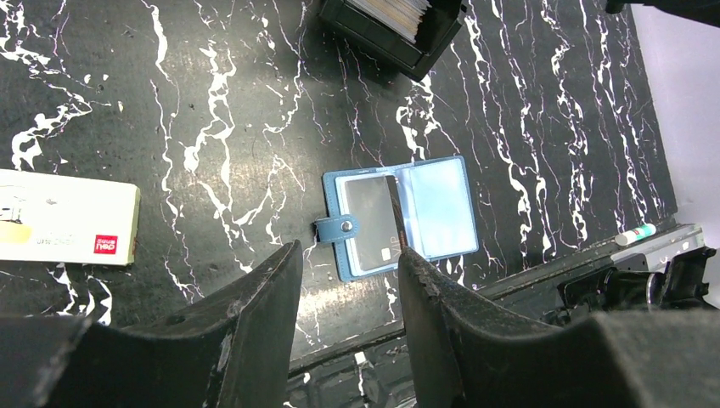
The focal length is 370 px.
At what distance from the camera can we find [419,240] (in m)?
0.368

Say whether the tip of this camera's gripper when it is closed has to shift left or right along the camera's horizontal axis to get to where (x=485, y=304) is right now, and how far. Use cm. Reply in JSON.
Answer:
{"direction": "right", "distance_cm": 3.3}

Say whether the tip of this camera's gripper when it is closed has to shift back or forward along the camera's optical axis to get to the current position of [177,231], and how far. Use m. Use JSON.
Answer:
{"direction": "forward", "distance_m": 0.139}

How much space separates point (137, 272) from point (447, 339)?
10.71 inches

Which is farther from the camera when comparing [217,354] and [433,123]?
[433,123]

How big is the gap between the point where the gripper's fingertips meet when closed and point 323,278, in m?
0.195

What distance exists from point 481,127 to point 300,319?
30.6cm

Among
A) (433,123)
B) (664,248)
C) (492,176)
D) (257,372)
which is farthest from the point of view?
(664,248)

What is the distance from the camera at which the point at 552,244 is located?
1.570 feet

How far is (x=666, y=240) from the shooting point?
60.2cm

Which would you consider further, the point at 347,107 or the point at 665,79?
the point at 665,79

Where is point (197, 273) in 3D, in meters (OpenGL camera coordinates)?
(-0.124, -0.052, -0.292)

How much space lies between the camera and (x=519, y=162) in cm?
46.6

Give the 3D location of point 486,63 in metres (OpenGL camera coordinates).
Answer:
(0.169, 0.182, -0.461)

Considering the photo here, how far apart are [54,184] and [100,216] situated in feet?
0.105

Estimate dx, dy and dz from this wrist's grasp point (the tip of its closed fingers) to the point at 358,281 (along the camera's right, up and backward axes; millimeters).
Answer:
(8, -53, -203)

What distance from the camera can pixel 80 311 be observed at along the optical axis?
0.841 ft

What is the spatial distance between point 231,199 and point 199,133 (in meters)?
0.061

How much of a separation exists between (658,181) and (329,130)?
59.5cm

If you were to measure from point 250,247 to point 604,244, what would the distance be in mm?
501

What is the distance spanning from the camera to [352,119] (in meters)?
0.368

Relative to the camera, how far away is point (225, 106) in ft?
1.034

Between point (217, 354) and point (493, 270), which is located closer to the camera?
point (217, 354)

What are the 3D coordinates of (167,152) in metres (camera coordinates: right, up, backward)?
(-0.148, 0.044, -0.292)

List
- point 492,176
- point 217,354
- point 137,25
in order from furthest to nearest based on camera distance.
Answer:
point 492,176, point 137,25, point 217,354

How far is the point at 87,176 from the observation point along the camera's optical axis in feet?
0.875

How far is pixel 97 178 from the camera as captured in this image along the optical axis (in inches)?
10.59
